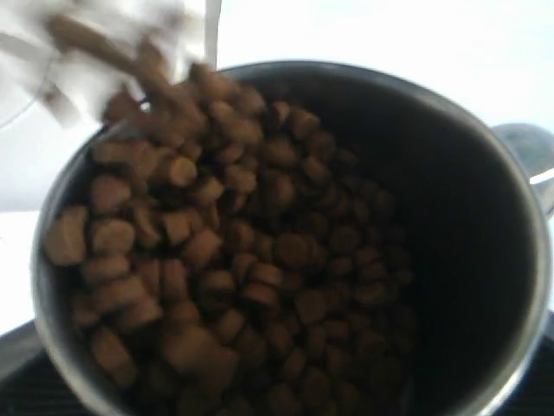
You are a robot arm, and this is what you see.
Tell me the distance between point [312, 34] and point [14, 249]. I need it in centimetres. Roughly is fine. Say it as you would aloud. Twenty-six centimetres
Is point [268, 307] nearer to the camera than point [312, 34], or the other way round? Point [268, 307]
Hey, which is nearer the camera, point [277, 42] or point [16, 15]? Point [16, 15]
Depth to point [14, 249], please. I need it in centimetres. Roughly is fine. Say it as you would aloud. Twenty-eight centimetres
